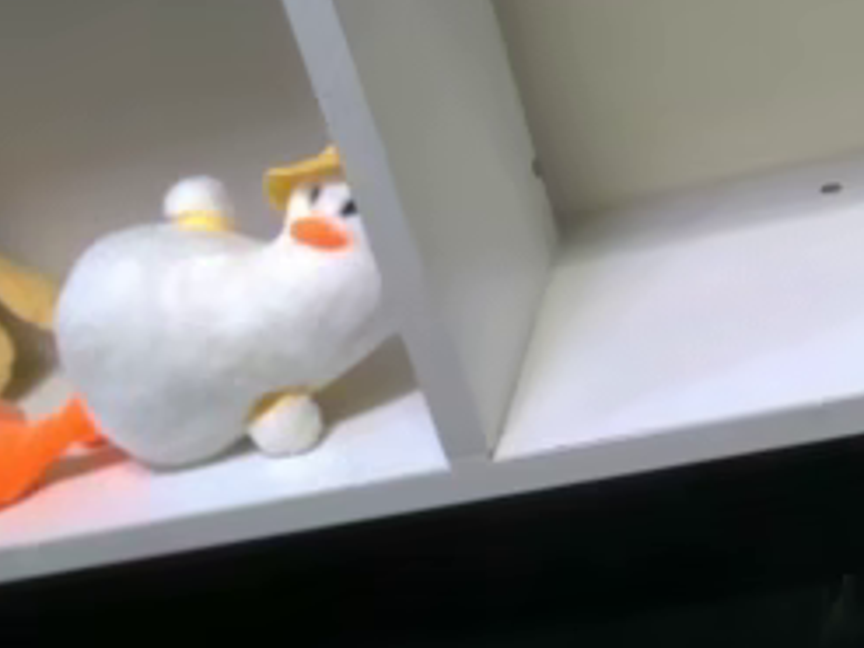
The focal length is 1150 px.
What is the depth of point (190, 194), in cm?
37.5
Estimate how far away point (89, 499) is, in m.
0.361
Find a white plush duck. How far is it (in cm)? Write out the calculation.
Location: (215, 324)
Edge pixels: (132, 228), (184, 464)
Apparent size = sqrt((184 - 132)**2 + (464 - 228)**2) = 242 px
Actual size ~ 7.5 cm
Depth = focal length * actual size / apparent size = 1150 * 7.5 / 242 = 35.6 cm
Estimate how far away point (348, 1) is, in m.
0.278
